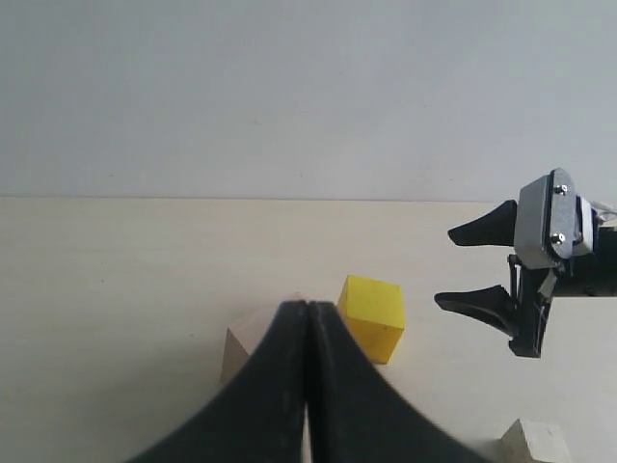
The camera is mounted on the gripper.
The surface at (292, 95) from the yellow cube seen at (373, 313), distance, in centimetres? approximately 29.0 centimetres
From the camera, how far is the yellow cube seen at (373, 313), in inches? approximately 18.9 inches
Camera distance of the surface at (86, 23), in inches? approximately 19.6 inches
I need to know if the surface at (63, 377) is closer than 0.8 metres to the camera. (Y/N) Y
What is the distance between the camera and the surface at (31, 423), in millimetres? approximately 394 millimetres
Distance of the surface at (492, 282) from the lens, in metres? approximately 0.644 metres
